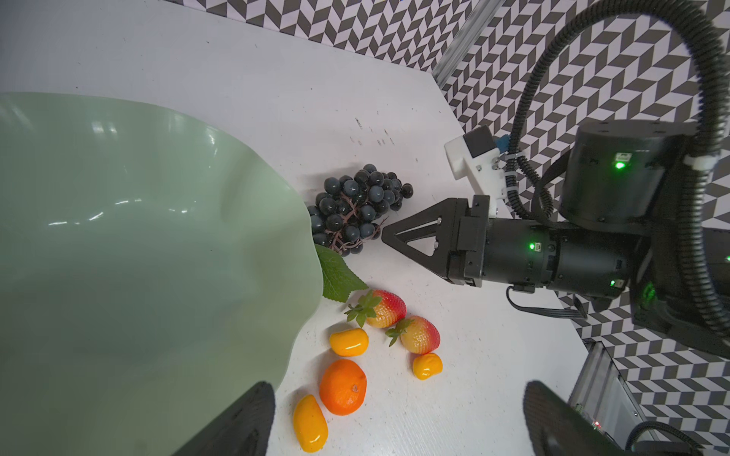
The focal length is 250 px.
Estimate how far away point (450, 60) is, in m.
0.62
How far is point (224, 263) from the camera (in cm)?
21.7
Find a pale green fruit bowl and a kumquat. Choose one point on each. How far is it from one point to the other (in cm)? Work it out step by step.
Pale green fruit bowl: at (138, 257), depth ≈ 18.8 cm
Kumquat: at (310, 422), depth ≈ 20.0 cm
Difference in the image plane ≈ 17.4 cm
Depth difference = 20.0 - 18.8 = 1.2 cm
Distance = sqrt(difference in the image plane^2 + depth difference^2) = sqrt(17.4^2 + 1.2^2) = 17.4 cm
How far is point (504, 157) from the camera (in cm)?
23.7
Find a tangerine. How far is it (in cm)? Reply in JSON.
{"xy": [342, 387], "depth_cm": 21.3}
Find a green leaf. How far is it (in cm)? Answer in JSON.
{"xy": [339, 276], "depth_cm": 25.4}
